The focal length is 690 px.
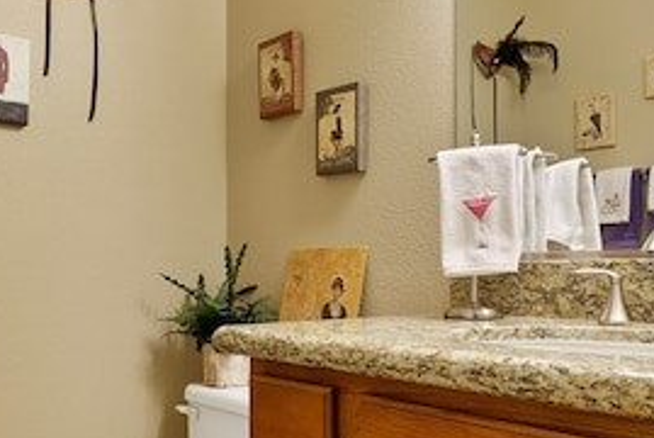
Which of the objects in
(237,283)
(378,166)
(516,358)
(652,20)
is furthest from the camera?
(237,283)

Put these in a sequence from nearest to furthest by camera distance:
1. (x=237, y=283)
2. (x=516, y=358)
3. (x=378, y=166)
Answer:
(x=516, y=358)
(x=378, y=166)
(x=237, y=283)

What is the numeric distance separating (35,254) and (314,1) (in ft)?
3.06

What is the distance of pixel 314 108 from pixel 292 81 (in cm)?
10

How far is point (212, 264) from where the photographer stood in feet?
6.54

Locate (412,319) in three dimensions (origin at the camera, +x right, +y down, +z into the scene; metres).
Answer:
(0.15, 0.19, 1.24)

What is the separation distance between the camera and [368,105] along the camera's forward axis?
1652 millimetres

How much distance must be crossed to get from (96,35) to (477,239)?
1118 millimetres

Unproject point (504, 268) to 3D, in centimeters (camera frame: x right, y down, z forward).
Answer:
(33, 10, 128)

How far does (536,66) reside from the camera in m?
1.38

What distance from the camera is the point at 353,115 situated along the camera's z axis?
1.65 m

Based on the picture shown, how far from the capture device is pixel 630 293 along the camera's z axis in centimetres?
118

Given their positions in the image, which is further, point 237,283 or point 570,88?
point 237,283

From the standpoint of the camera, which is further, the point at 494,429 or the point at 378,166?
the point at 378,166

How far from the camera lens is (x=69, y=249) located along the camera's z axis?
1.71 meters

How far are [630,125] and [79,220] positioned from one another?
1.27m

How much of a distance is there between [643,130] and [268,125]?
1.00 meters

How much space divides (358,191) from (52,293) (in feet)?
2.58

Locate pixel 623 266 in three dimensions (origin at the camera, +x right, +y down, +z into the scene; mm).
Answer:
(508, 85, 1194)

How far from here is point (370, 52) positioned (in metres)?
1.66

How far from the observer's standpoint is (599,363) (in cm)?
63

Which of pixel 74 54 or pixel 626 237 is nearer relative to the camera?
pixel 626 237

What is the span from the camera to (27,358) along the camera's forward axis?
1.63m
